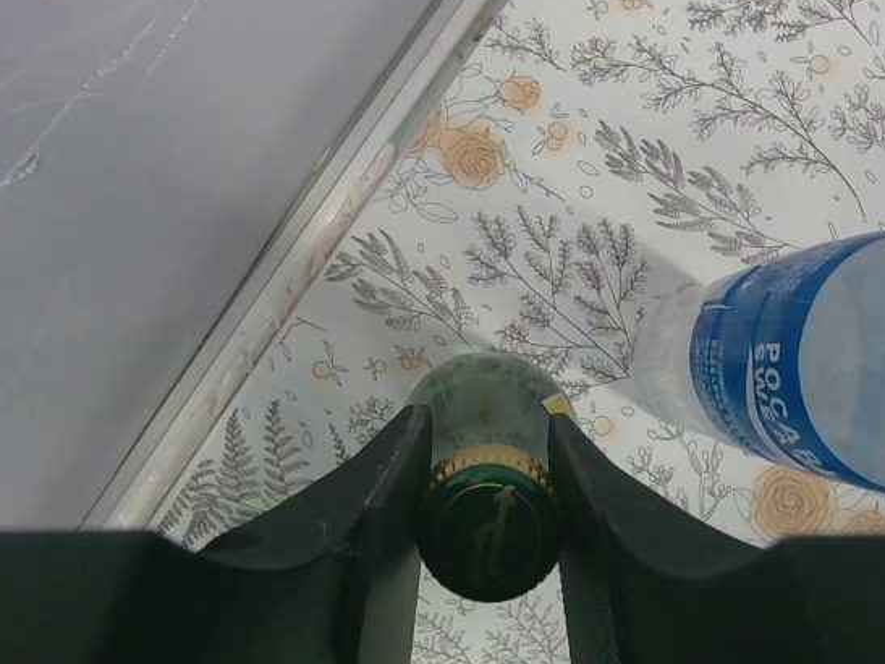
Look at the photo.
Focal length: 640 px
### Quick check: width of the green-gold cap at column 489, row 540? Report lengths in centimeters. Digits only.
2.5

### So how far away from us is the green-gold cap at column 489, row 540 in this picture? Report lengths in centimeters. Digits only.
11.1

### How far into the scene is the bottle at column 858, row 358, counting from the camera? Report lengths in centimeters. Digits only.
13.0

